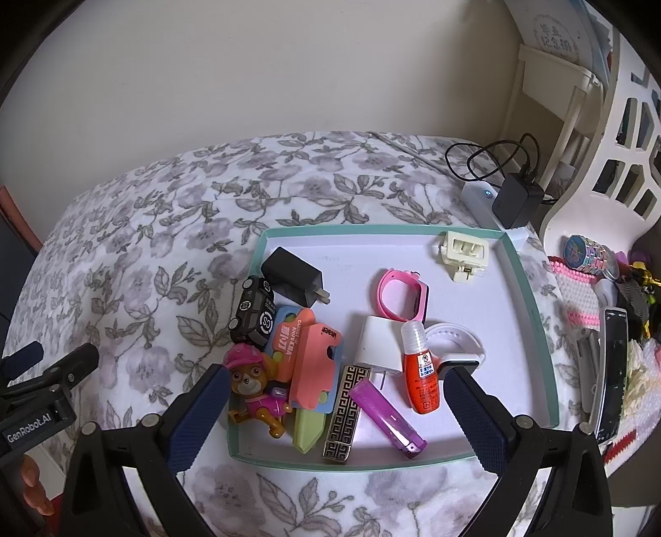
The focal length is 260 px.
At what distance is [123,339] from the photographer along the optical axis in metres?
0.238

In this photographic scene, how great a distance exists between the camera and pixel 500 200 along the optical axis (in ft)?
0.859

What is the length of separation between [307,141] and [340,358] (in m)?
0.413

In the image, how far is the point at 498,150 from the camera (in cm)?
46.7

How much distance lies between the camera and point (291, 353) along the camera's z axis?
20.0 centimetres

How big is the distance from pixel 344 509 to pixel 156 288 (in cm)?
32.6

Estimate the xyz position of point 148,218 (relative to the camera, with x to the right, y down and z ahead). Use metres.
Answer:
(-0.317, -0.094, 0.362)

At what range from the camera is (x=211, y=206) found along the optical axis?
35.5 centimetres

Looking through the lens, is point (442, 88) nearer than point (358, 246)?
No

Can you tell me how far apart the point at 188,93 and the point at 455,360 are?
0.664 m

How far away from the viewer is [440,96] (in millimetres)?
421

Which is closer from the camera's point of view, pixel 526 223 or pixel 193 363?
pixel 193 363

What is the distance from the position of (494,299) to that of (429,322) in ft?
0.287

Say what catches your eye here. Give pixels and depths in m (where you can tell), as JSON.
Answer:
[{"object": "plain cream wall", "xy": [255, 68]}, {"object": "slippery purple lighter", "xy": [387, 414], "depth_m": 0.169}, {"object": "black cable", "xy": [493, 158]}, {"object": "tray", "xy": [512, 303], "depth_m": 0.234}]

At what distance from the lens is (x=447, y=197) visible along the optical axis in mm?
340

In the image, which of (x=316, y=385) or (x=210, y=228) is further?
(x=210, y=228)

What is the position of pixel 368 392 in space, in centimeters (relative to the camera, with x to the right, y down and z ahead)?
(2.9, 9.3, 17.6)

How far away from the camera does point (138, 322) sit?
0.826 feet
